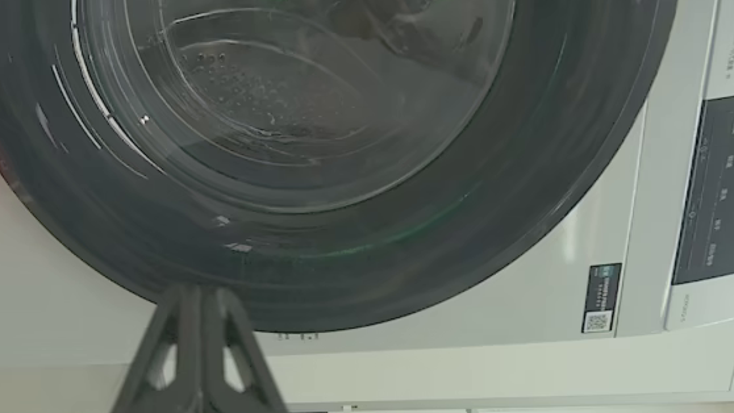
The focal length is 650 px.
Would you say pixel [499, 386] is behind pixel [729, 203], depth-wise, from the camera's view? yes
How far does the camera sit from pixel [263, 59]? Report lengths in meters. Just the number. 0.457
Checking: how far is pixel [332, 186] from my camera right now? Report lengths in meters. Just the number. 0.484
